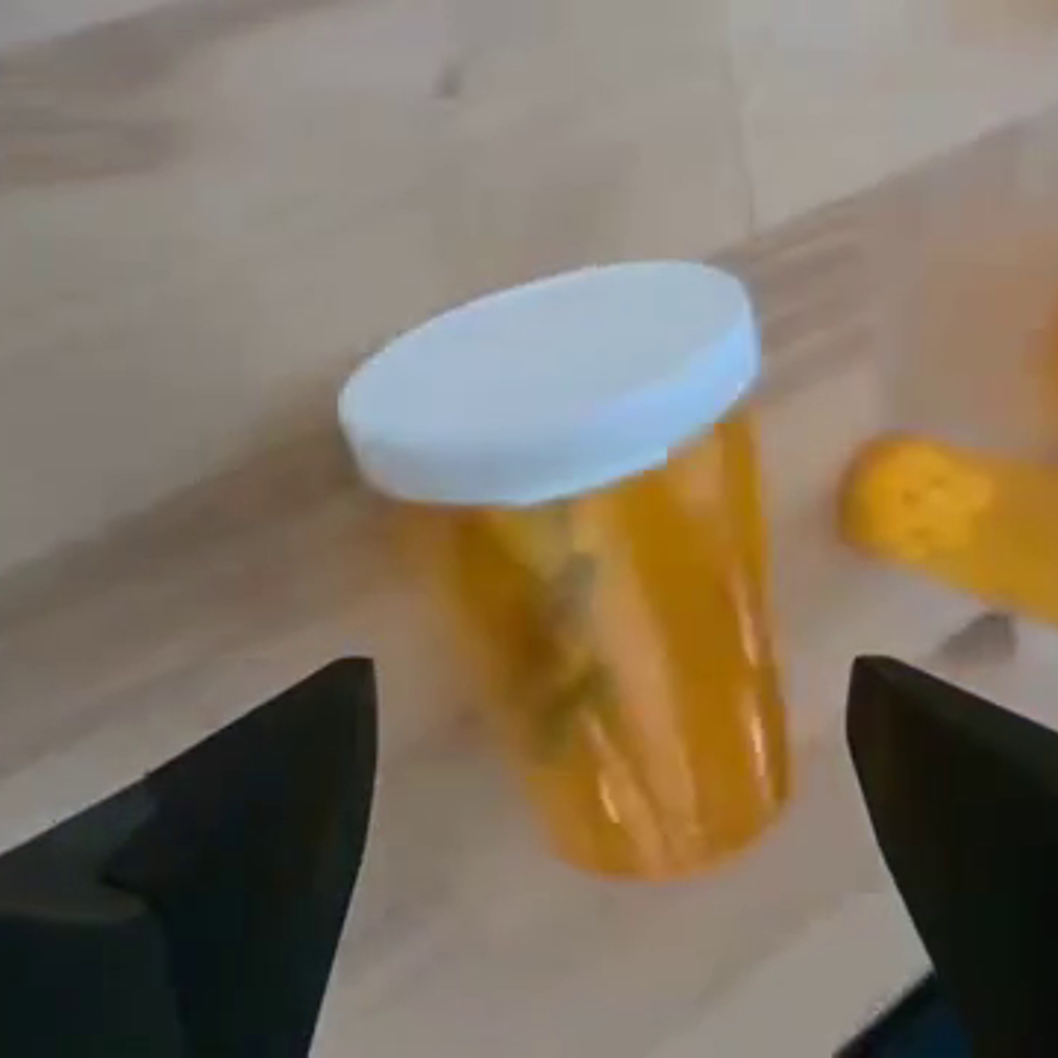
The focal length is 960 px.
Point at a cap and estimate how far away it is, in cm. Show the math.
Position in the image: (548, 386)
Edge pixels: (354, 445), (755, 331)
Size in pixels = √((755 − 354)² + (445 − 331)²) = 417 px
Actual size ≈ 4.2 cm
Depth = focal length × actual size / size in pixels = 960 × 4.2 / 417 = 9.7 cm
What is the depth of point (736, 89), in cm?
13.4
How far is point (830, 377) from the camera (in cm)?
15.8
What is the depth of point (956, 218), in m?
0.16
